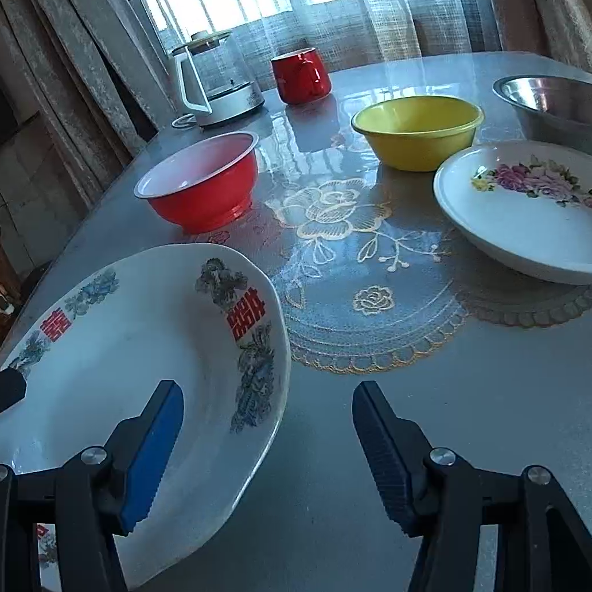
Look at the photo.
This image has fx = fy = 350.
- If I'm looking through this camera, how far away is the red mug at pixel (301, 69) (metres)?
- about 0.472 metres
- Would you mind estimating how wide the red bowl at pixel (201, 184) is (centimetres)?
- about 9.0 centimetres
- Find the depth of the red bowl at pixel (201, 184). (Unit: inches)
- about 9.5 inches
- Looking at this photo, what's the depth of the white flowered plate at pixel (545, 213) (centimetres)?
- about 17.1 centimetres
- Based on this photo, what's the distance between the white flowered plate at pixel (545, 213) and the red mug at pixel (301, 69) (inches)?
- about 17.3 inches
